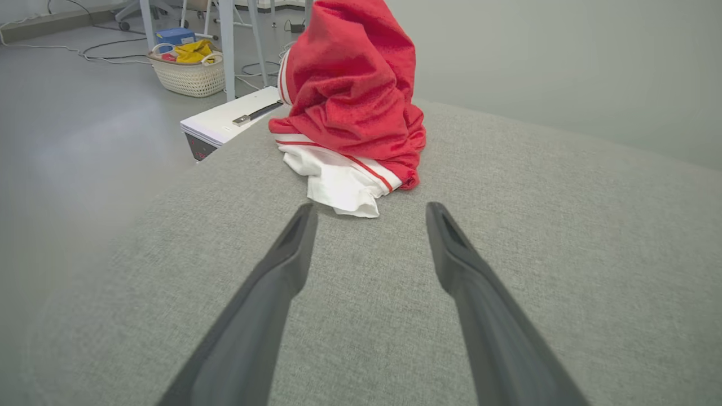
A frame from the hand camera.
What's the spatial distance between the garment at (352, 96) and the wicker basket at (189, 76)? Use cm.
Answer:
119.4
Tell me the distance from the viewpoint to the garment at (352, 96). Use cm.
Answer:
22.2
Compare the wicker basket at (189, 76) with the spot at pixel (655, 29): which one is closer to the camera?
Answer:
spot at pixel (655, 29)
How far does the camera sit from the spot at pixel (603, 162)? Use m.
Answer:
0.317
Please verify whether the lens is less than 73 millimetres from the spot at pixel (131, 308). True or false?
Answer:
False.
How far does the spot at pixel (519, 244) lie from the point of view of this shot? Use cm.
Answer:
21.8
